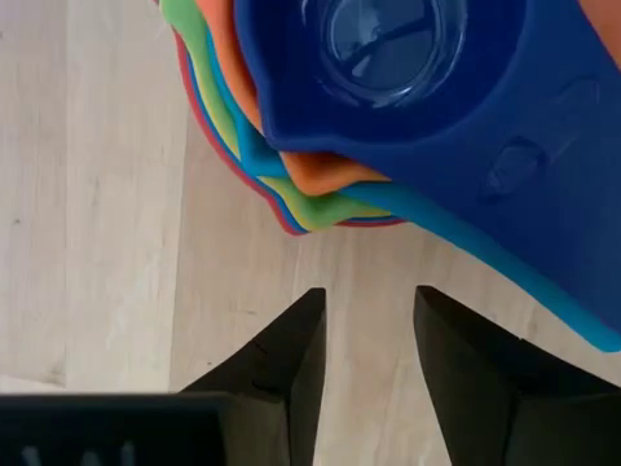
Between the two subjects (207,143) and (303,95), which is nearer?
(303,95)

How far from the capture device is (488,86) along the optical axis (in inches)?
2.69

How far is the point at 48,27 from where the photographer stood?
15.5 cm

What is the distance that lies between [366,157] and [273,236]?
93 millimetres

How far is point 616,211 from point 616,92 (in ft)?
0.072

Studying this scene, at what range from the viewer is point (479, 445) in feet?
0.223

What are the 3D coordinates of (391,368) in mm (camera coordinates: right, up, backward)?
(33, -54, -166)

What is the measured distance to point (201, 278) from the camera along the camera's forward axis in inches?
6.64

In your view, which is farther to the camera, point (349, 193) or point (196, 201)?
point (196, 201)

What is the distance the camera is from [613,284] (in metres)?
0.080

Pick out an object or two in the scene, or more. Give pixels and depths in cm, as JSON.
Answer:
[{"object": "dark blue cup", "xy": [436, 78], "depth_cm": 7.3}]

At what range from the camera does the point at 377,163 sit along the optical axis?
0.072 meters

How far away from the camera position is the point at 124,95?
15.7cm

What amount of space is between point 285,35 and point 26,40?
13.6 cm

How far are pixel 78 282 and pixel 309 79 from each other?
0.484 ft

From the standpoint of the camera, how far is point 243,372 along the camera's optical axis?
0.064 m

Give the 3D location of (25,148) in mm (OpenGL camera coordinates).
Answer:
(-109, 33, -166)

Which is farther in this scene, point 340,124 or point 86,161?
point 86,161
